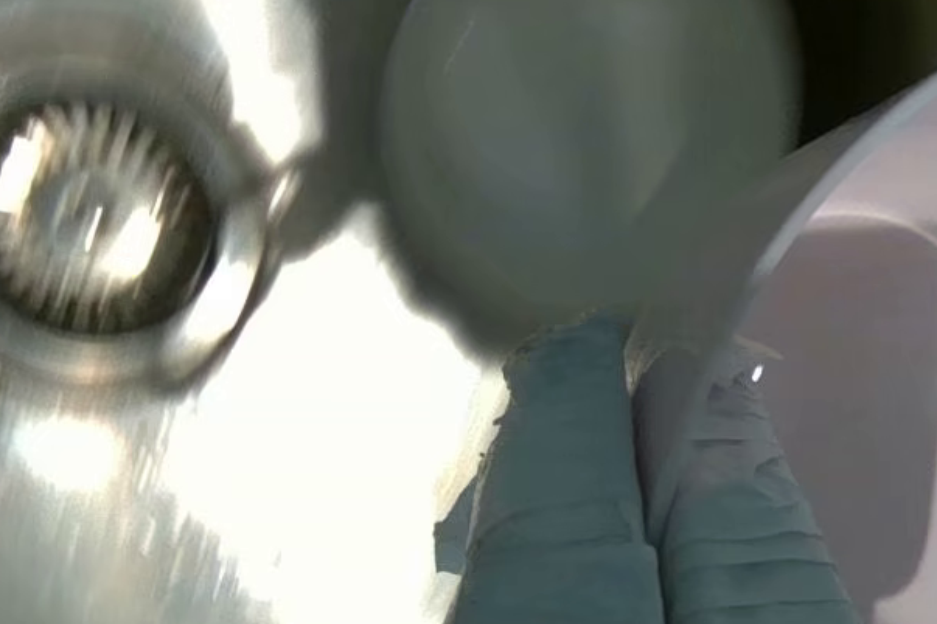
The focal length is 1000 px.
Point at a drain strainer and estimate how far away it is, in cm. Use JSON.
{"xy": [76, 196], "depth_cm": 32.2}
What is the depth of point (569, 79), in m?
0.324
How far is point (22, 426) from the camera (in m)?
0.337
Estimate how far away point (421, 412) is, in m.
0.350
